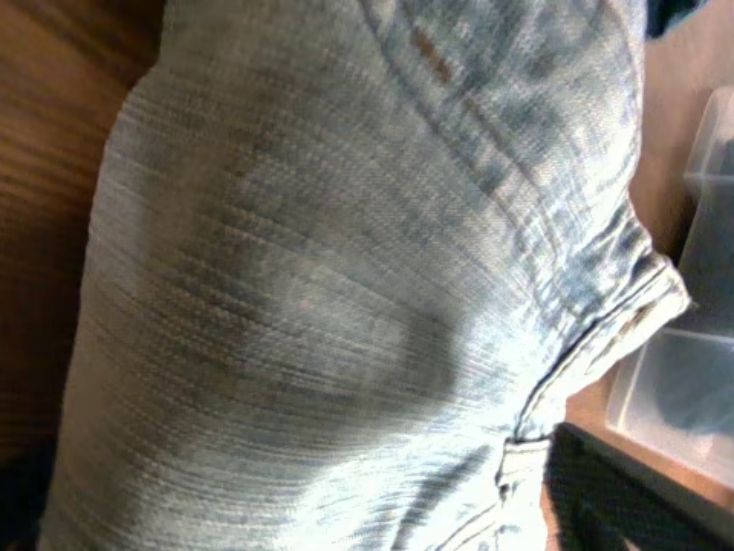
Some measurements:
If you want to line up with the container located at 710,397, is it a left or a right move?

right

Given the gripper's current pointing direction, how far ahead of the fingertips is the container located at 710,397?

~0.158 metres

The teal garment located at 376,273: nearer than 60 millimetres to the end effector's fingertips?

yes

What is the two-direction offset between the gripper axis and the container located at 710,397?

right 0.229 metres, then down 0.119 metres

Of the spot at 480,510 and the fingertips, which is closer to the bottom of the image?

the spot at 480,510

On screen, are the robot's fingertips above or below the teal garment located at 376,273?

below

